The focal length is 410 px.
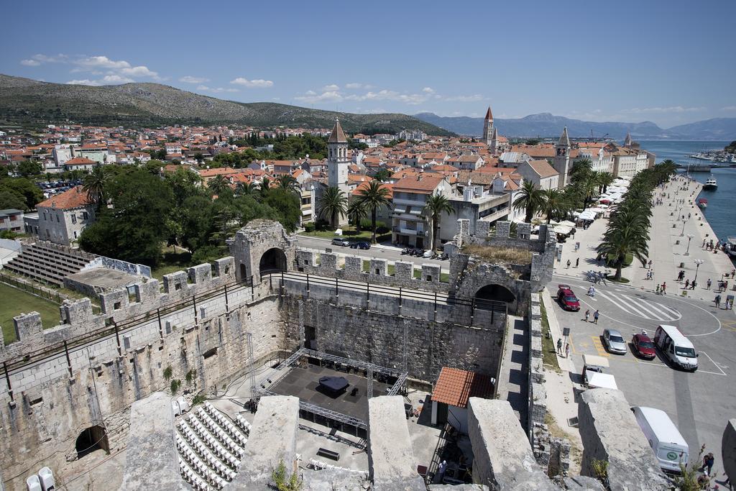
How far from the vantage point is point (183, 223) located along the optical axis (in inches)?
1420

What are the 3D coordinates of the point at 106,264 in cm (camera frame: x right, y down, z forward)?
(-2203, 164, 3466)

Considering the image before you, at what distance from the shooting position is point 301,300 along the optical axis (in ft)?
63.3

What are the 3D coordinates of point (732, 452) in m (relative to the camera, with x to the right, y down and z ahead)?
(4.18, 2.37, 4.71)

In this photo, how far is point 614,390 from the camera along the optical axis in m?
5.27

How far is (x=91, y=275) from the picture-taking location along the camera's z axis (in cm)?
3206

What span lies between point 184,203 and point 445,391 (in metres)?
30.7

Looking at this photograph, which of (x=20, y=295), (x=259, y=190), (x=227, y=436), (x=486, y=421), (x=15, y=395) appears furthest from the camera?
(x=259, y=190)

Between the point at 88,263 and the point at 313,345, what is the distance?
86.4ft

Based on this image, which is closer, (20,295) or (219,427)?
(219,427)

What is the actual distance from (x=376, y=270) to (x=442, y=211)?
88.5ft

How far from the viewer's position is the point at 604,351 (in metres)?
19.6

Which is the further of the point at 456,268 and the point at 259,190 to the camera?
the point at 259,190

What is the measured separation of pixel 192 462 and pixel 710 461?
15.3 meters

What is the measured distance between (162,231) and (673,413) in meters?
36.6

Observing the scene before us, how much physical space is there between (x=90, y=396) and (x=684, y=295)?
34.8m

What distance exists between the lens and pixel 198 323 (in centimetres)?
1645

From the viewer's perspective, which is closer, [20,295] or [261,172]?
[20,295]

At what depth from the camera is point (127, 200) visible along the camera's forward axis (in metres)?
35.8

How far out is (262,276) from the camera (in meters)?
19.8

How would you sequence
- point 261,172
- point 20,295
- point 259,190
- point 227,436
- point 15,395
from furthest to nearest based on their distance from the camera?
point 261,172 > point 259,190 > point 20,295 > point 227,436 > point 15,395

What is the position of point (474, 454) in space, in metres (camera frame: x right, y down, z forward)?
(1.24, 2.43, 4.77)

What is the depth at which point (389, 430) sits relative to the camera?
4.37m
